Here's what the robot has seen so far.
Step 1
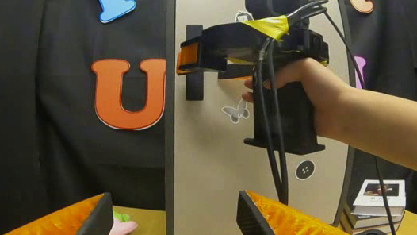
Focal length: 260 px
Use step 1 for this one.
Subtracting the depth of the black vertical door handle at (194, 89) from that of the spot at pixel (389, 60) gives fifty centimetres.
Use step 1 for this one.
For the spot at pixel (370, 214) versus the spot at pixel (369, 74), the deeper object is the spot at pixel (369, 74).
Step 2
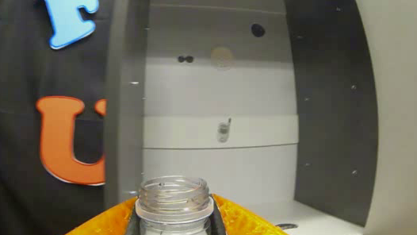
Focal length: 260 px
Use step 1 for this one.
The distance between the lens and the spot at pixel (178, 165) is forty-five centimetres.
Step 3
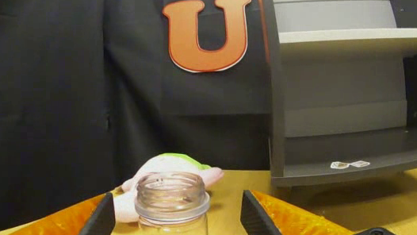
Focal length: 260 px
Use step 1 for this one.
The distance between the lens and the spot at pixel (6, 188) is sixty-eight centimetres.
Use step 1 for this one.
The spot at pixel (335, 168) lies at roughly forty-eight centimetres from the camera.
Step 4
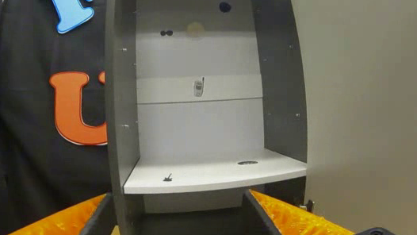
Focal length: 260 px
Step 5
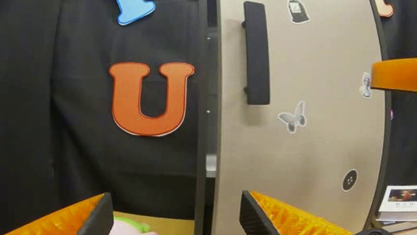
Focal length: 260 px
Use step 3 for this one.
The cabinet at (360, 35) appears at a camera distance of twenty-seven centimetres.
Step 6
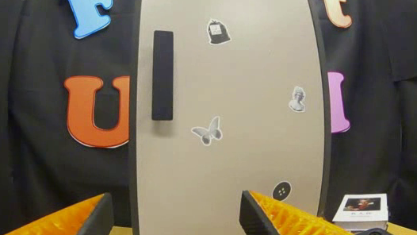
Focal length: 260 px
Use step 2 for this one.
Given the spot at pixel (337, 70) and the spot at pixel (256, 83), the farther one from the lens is the spot at pixel (256, 83).
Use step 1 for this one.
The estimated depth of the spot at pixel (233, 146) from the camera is forty-six centimetres.
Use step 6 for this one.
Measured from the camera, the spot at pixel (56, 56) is eighty-two centimetres away.
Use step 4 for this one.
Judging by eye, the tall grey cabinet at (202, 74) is sixty-five centimetres from the camera.
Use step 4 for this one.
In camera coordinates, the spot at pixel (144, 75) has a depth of sixty-three centimetres.
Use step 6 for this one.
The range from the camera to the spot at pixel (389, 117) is ninety-seven centimetres.
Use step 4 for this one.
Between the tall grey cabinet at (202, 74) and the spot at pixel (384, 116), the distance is forty-eight centimetres.
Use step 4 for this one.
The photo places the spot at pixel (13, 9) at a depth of seventy centimetres.
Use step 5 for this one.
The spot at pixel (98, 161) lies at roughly eighty-five centimetres from the camera.
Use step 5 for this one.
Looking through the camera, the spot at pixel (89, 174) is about eighty-seven centimetres away.
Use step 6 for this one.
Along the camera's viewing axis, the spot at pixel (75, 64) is eighty-three centimetres out.
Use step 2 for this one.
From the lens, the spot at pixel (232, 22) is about fifty-four centimetres away.
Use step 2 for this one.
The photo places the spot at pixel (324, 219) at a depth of forty centimetres.
